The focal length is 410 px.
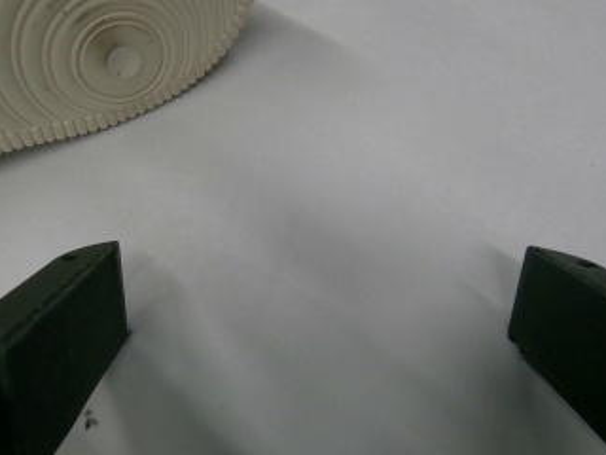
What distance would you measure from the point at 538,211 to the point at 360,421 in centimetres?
7.6

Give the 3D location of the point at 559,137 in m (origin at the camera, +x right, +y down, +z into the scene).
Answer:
(0.079, -0.028, 0.131)

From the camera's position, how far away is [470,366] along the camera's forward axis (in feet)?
0.326

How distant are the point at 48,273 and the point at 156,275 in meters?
0.039

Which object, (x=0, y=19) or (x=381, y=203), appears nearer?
(x=0, y=19)

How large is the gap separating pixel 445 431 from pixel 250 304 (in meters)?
0.053

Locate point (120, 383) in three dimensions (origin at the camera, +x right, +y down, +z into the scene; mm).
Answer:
(-42, 36, 93)

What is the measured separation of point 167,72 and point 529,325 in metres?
0.110

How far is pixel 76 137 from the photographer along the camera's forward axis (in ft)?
0.398

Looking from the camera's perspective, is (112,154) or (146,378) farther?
(112,154)

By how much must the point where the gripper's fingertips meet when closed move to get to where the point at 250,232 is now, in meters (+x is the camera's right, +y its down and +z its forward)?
(-0.016, -0.005, -0.001)

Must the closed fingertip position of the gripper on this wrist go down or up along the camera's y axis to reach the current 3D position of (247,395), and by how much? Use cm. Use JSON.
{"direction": "down", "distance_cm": 3.2}

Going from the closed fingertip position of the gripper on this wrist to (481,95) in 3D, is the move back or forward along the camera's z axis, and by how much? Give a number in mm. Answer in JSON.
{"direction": "forward", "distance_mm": 24}

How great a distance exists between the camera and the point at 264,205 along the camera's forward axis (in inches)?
4.53

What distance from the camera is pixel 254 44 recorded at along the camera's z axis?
0.466 ft

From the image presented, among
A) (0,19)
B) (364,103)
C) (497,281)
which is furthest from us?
(364,103)

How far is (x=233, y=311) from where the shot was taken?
10.2cm

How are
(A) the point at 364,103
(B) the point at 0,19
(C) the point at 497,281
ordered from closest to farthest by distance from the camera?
(B) the point at 0,19, (C) the point at 497,281, (A) the point at 364,103

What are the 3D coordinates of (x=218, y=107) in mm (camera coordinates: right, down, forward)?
(-27, -38, 130)

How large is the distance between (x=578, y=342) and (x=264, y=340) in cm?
6.2

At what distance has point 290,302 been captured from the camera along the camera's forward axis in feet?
0.340

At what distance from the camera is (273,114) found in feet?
0.424

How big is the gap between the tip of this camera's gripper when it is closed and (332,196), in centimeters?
1.7

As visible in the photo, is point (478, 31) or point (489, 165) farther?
point (478, 31)

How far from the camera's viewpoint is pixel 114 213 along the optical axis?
0.111 m

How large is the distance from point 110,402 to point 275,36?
0.408ft

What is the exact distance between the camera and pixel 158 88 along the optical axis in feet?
0.389
